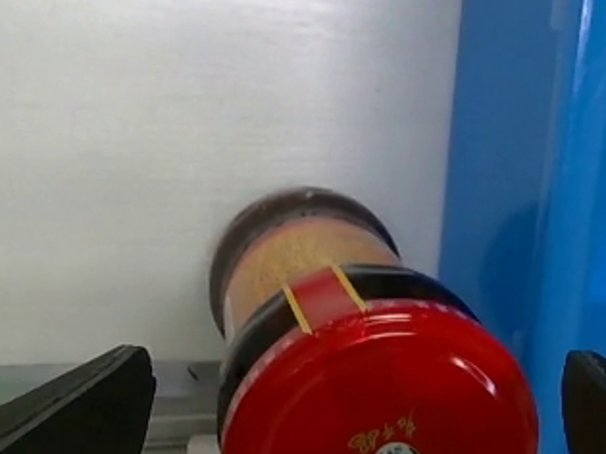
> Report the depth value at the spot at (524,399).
About 149 mm from the camera.
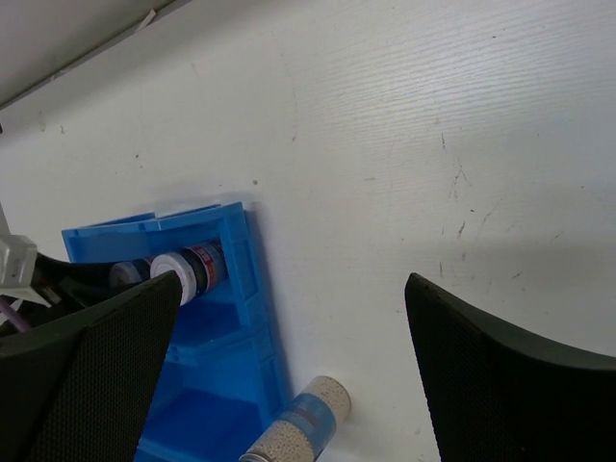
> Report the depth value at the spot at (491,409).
About 79 mm from the camera.
